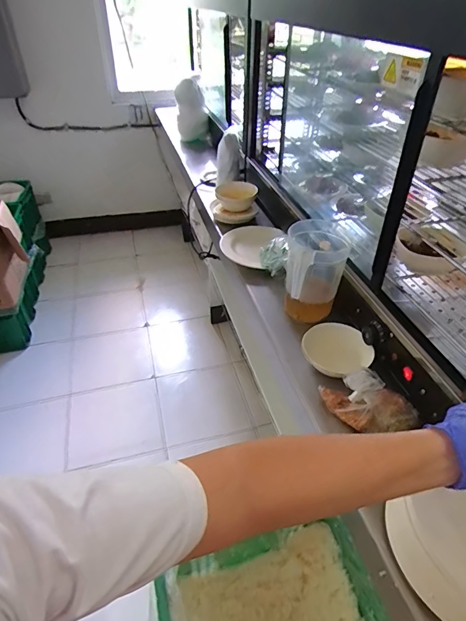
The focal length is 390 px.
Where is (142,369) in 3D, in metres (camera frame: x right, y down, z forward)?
(-0.471, 0.309, 2.026)

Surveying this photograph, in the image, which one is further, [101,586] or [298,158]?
[298,158]

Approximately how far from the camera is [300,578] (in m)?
0.78

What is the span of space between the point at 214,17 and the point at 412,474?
7.349ft

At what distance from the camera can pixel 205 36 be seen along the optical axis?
2.02 meters

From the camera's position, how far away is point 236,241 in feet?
3.99

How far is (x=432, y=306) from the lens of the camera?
2.638 feet

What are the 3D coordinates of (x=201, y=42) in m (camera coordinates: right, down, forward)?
(-0.167, -1.434, 2.075)

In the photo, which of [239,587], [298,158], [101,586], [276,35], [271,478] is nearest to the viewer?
[101,586]

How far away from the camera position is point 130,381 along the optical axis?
6.615ft

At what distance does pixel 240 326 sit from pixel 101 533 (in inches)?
77.20

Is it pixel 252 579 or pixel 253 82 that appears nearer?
pixel 252 579

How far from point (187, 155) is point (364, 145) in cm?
128.1

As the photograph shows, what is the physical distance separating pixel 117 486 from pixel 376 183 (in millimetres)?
1144

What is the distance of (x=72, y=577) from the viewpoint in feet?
0.69

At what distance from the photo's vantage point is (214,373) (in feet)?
6.64

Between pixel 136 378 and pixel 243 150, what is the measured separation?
4.043ft

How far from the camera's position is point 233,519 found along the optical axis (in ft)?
1.05

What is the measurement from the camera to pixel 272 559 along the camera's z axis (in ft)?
2.59

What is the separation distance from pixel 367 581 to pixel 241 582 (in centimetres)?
25.7

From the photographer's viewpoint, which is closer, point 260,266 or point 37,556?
point 37,556

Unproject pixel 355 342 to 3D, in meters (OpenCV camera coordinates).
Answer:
(0.254, 0.066, 0.804)

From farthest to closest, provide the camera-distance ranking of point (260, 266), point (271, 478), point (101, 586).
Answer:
point (260, 266), point (271, 478), point (101, 586)
